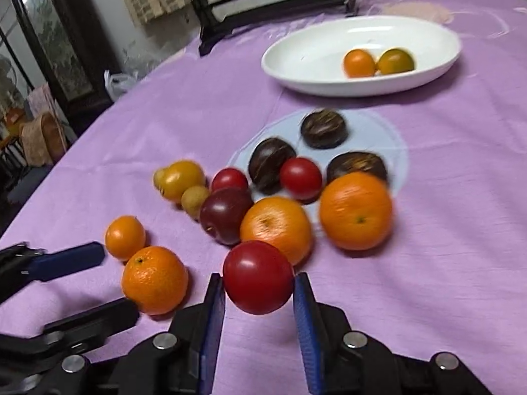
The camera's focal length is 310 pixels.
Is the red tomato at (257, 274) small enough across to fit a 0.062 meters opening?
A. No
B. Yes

B

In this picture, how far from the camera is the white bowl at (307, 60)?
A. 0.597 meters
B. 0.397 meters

B

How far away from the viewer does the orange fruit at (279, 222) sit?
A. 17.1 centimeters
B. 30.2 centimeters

A

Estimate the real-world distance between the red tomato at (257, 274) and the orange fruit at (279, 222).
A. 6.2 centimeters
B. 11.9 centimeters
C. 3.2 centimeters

A

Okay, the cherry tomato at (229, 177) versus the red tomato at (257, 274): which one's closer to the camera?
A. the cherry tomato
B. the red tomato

B

